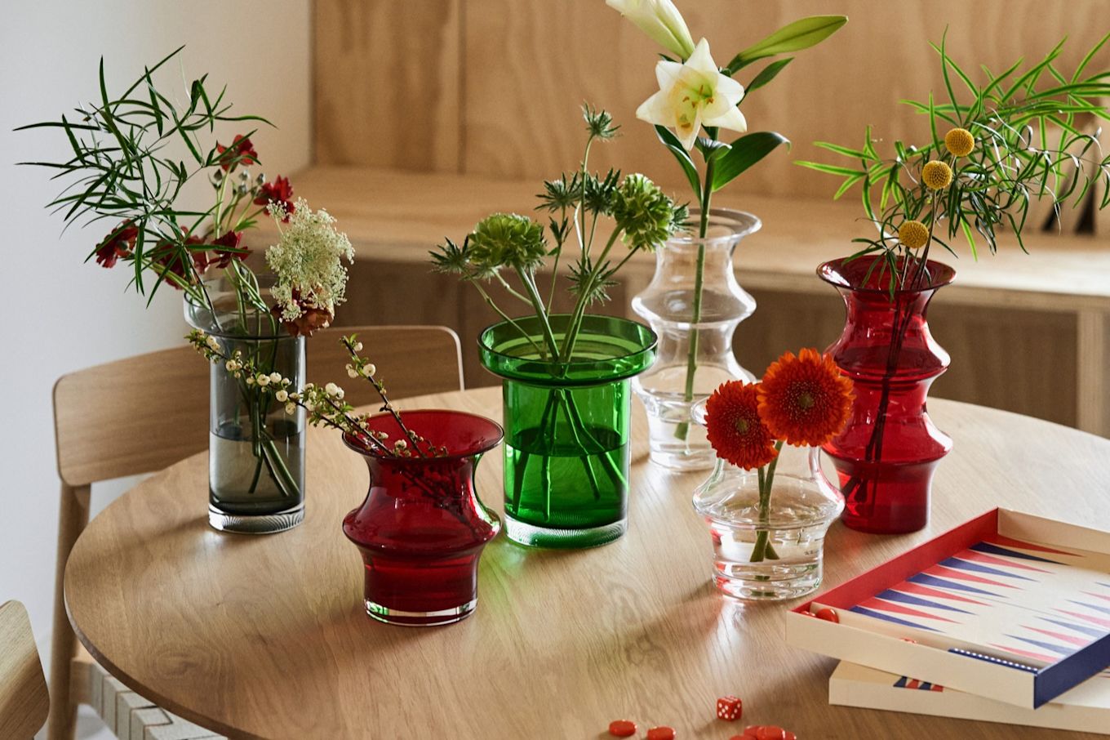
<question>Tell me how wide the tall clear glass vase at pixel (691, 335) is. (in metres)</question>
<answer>0.10 meters.</answer>
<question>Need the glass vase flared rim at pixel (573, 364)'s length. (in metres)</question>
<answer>0.15 meters.</answer>
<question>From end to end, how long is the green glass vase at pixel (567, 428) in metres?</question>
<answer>0.19 meters.</answer>
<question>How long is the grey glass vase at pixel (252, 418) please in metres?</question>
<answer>0.22 meters.</answer>
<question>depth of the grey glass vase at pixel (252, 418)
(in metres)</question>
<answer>1.75 meters.</answer>
